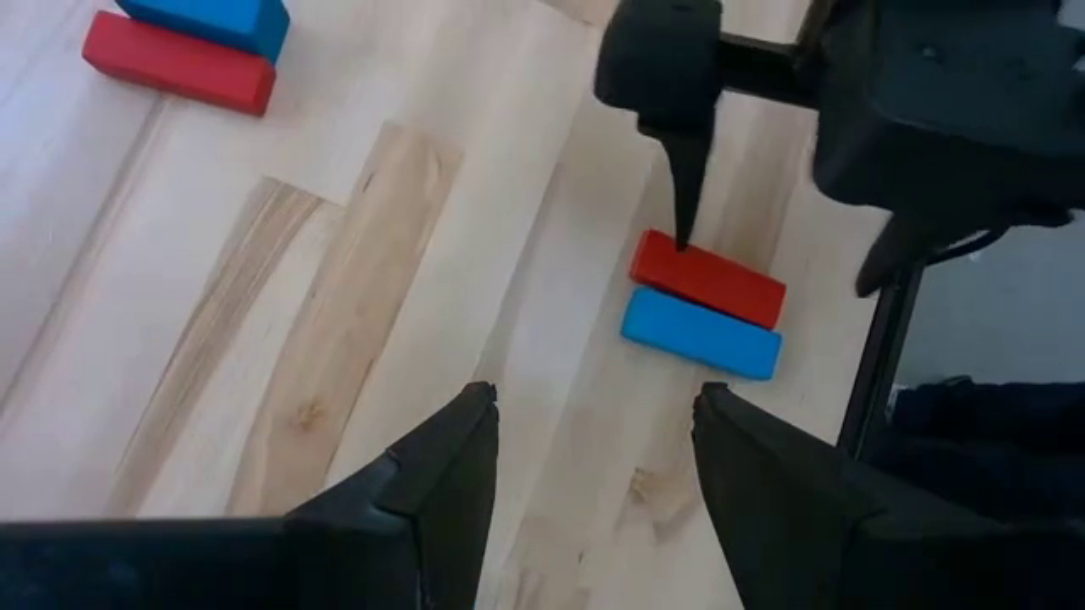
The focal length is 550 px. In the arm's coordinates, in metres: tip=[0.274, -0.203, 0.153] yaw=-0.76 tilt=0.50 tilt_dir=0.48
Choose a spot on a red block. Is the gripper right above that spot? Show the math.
Red block: pixel (709, 278)
Spot straight below the gripper: (512, 388)
Gap right in the image: about 0.094 m
Gap up in the image: about 0.053 m
Image right, in the arm's axes = (cos(yaw), sin(yaw)) = (cos(-0.76), sin(-0.76)) = (0.725, -0.689)
Image up, in the arm's axes = (-sin(yaw), cos(yaw)) = (0.689, 0.725)
Move = gap right * image right + gap up * image up = 0.094 * (0.725, -0.689) + 0.053 * (0.689, 0.725) = (0.105, -0.026) m
New position = tip + move = (0.274, -0.203) + (0.105, -0.026) = (0.379, -0.229) m
Length of the move = sqrt(0.105^2 + (-0.026)^2) = 0.108 m
Lined up (within 0.02 m)? 0.108 >= 0.02, so no
